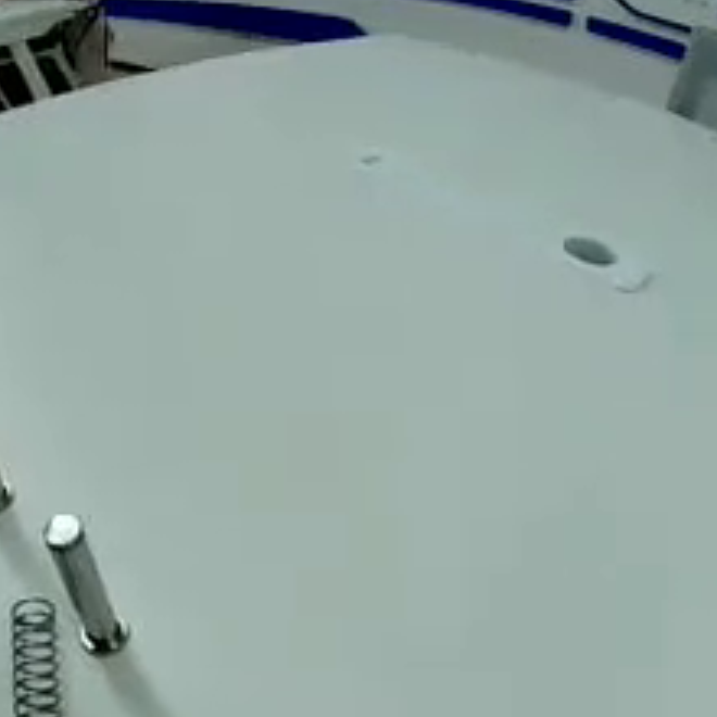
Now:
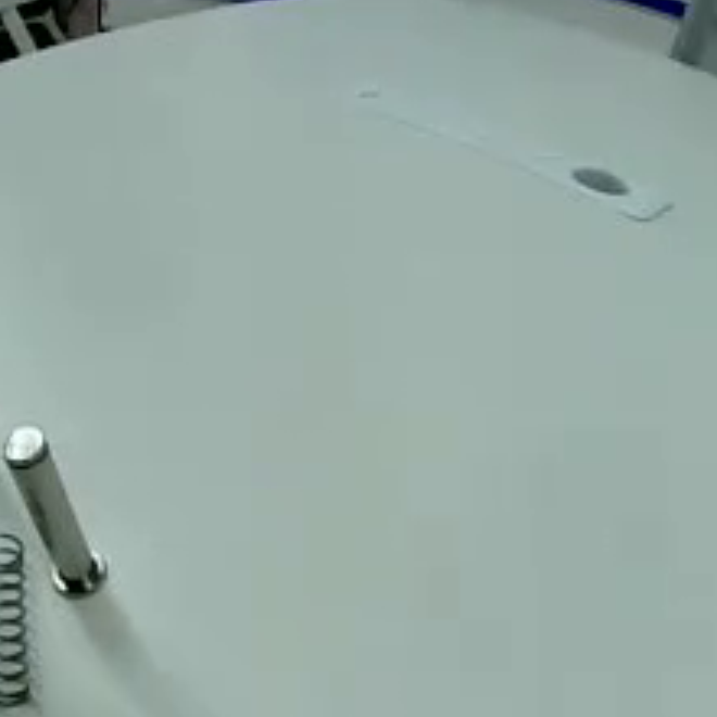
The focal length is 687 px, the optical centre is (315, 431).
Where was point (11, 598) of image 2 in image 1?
[44, 655]
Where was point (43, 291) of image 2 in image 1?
[64, 360]
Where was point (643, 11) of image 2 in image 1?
[644, 53]
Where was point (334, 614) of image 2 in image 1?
[330, 675]
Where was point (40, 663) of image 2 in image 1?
[71, 712]
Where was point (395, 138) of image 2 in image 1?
[396, 207]
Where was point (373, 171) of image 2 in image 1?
[374, 242]
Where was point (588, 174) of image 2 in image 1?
[578, 244]
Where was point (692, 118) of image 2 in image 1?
[685, 177]
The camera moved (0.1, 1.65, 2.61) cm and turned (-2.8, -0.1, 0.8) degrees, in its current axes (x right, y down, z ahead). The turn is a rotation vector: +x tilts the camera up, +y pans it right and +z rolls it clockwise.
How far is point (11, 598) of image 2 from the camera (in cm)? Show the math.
In image 1: (44, 655)
Lens distortion: too large to triangulate
Depth by eye ~ 19.1 cm
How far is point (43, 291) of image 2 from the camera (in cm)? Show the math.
In image 1: (64, 360)
Lens distortion: too large to triangulate
Depth by eye ~ 30.9 cm
